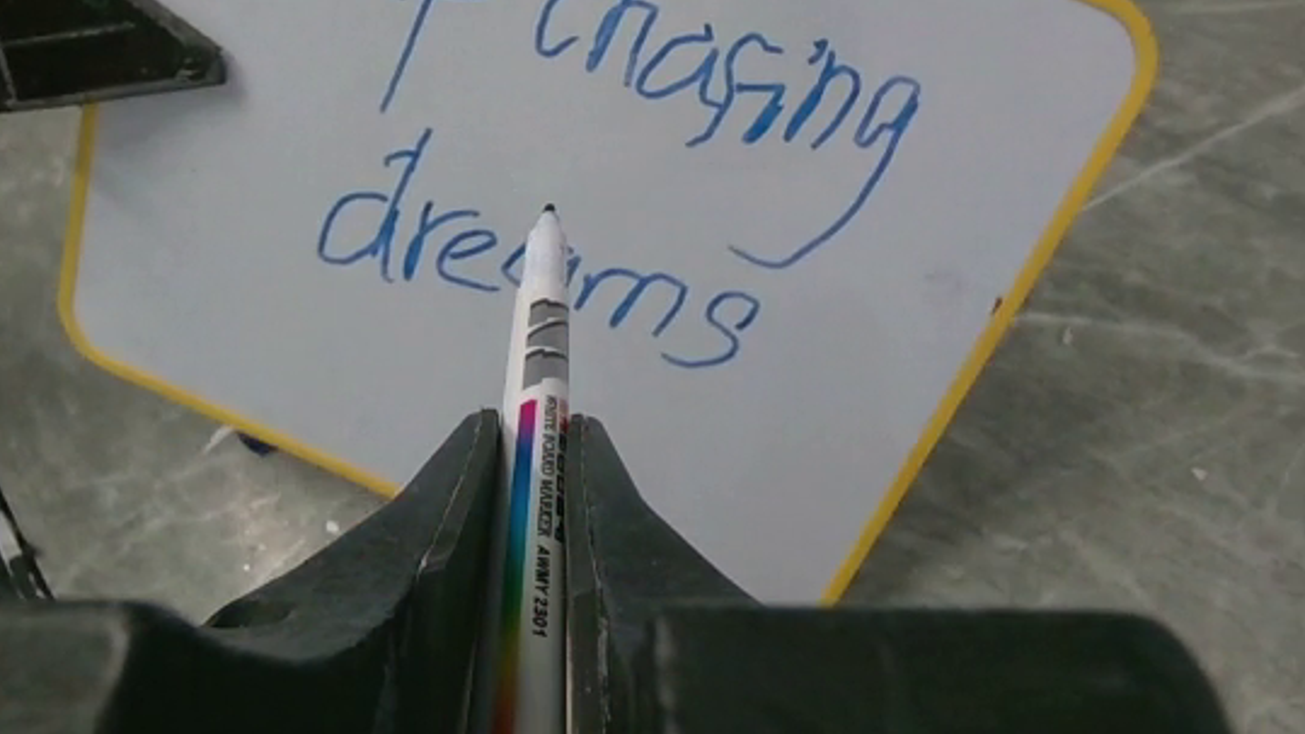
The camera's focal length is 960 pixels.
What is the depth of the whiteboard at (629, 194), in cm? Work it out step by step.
Actual span ≈ 31.0 cm
Edges: (196, 26), (995, 336)
Span in pixels = sqrt((995 - 196)^2 + (336 - 26)^2) = 857 px
Distance from the camera = focal length * actual span / span in pixels = 960 * 31.0 / 857 = 34.7 cm
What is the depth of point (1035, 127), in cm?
30.7
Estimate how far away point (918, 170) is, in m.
0.320
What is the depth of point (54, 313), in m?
0.566
